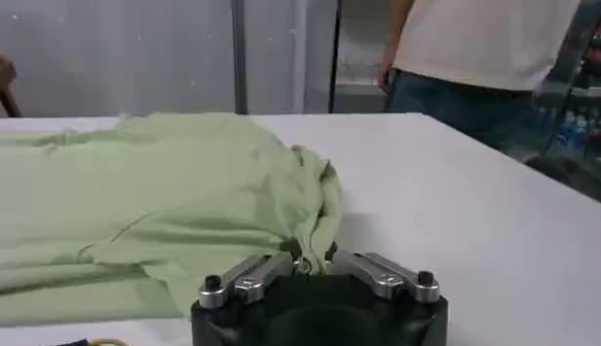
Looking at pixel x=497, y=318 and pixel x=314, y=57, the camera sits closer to pixel x=497, y=318.
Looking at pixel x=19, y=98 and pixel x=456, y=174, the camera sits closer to pixel x=456, y=174.
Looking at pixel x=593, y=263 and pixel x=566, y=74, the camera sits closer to pixel x=593, y=263.
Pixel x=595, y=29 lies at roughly 1.29 metres from the camera.
